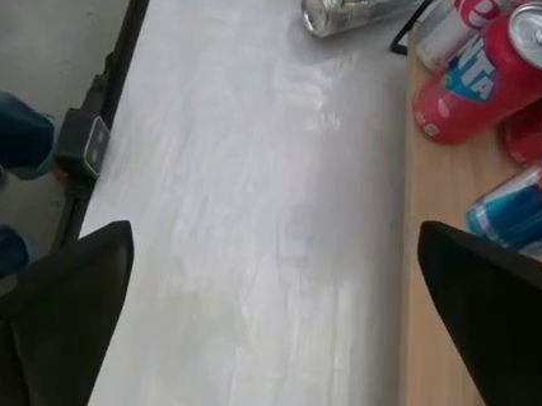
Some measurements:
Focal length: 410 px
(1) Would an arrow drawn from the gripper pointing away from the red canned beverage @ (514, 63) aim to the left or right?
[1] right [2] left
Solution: 2
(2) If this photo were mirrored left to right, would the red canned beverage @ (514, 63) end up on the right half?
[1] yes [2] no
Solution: 2
